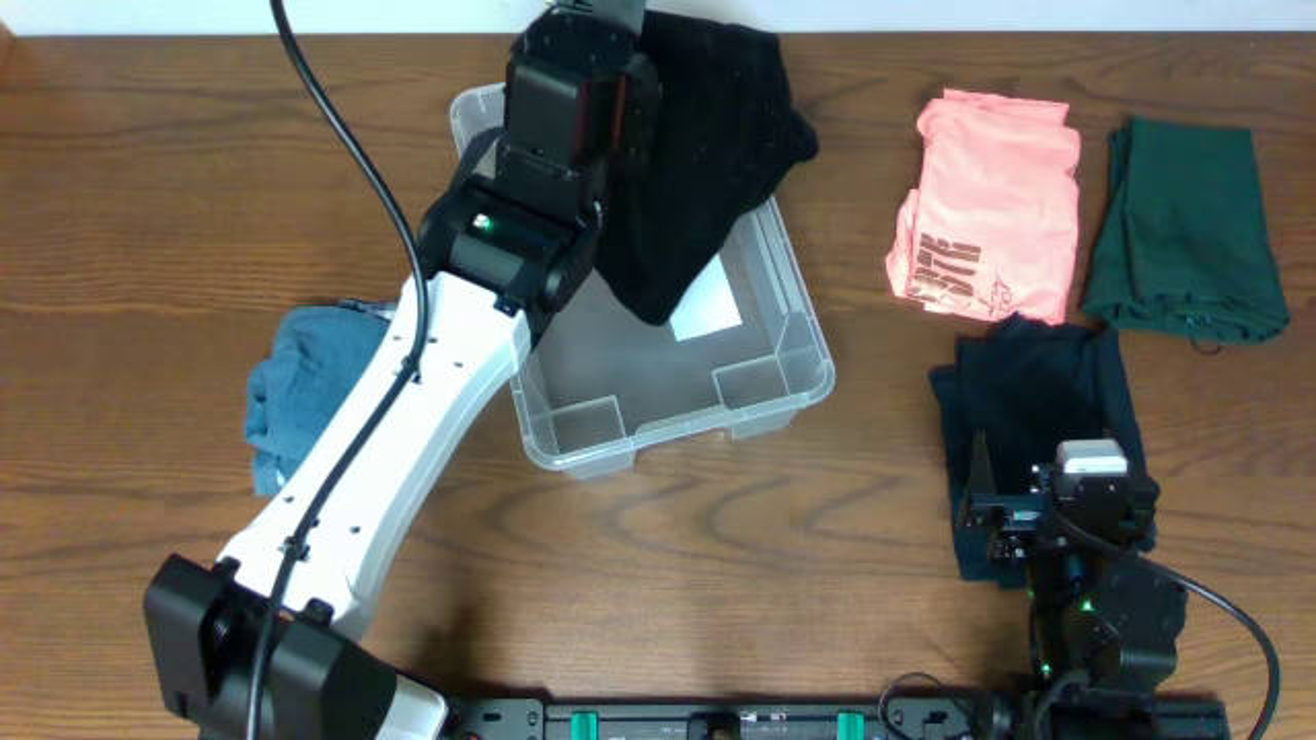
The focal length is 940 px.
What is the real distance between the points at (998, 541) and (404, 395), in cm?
48.0
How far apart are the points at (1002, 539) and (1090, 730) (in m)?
0.15
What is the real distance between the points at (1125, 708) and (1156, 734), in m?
0.03
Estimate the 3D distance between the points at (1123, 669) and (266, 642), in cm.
49.4
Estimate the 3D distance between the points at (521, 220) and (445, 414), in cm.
11.3
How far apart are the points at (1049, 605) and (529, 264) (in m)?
0.46
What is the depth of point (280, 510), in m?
0.43
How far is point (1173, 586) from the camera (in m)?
0.59
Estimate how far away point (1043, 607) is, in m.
0.69
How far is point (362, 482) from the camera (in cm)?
43.3
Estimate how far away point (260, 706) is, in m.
0.44
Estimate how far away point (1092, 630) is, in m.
0.60
